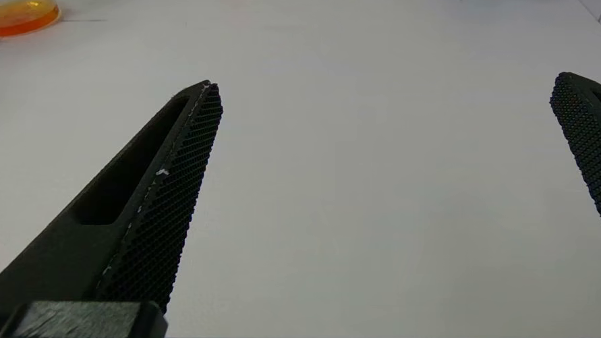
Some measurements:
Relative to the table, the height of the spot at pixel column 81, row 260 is 6 in.
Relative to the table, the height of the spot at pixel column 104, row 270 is 6 in.
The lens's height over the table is 8 in.
